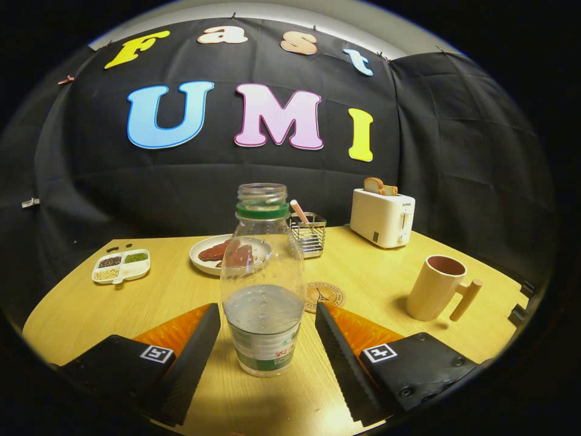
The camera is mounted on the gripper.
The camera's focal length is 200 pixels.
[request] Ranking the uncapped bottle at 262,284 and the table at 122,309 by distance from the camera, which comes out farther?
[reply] table
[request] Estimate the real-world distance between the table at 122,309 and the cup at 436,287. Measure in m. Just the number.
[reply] 0.491
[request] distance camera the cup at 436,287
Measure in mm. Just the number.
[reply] 212
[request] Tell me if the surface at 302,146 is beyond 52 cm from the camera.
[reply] Yes
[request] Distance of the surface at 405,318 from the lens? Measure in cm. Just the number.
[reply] 23.4
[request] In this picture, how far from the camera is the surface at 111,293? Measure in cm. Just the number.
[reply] 22.8
